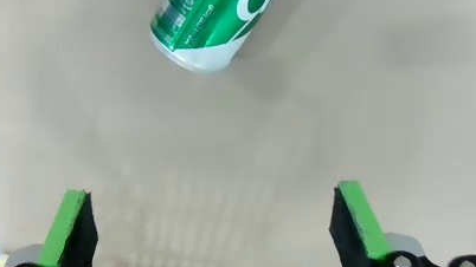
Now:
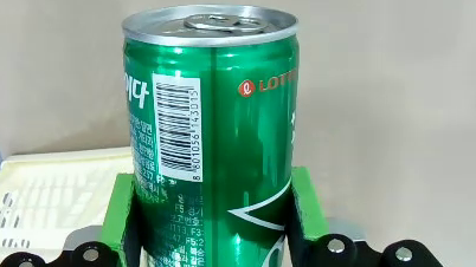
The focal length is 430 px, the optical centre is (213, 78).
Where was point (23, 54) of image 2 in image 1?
[17, 175]
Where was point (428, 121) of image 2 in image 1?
out of view
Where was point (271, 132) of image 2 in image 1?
moved
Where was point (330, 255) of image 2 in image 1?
on the gripper
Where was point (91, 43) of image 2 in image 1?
[85, 188]
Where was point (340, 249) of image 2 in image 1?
on the gripper
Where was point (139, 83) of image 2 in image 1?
moved
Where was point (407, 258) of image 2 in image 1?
on the gripper
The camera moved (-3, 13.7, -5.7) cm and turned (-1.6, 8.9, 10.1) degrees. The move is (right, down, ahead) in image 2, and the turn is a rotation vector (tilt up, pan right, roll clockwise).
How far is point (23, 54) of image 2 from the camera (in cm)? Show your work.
In image 1: (17, 175)
Lens distortion: too large to triangulate
Depth ~ 38.8 cm
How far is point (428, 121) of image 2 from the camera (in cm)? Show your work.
In image 1: out of view, so can't triangulate
Depth ~ 38.2 cm
